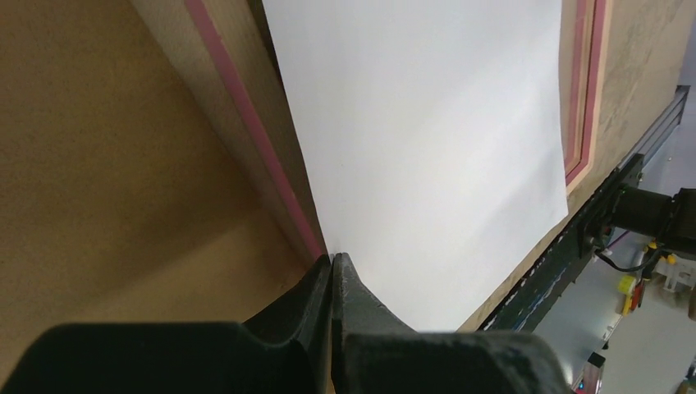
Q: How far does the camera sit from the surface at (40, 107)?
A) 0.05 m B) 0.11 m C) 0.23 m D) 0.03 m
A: B) 0.11 m
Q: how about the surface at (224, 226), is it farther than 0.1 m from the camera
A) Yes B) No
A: A) Yes
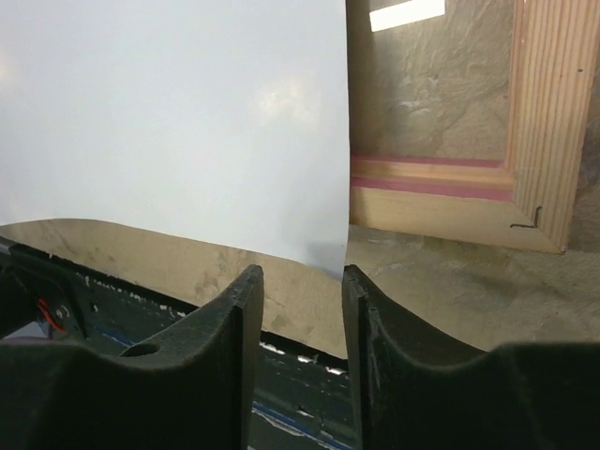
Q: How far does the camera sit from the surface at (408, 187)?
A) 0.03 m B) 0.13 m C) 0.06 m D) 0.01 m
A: B) 0.13 m
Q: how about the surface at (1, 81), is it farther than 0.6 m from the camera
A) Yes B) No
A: B) No
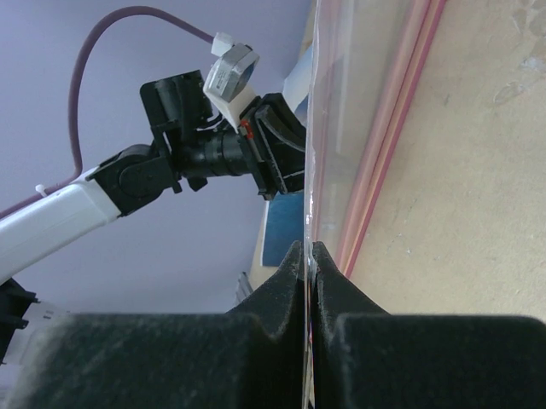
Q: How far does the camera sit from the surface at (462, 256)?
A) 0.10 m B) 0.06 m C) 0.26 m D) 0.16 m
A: C) 0.26 m
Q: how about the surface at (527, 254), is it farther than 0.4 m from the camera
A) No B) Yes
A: A) No
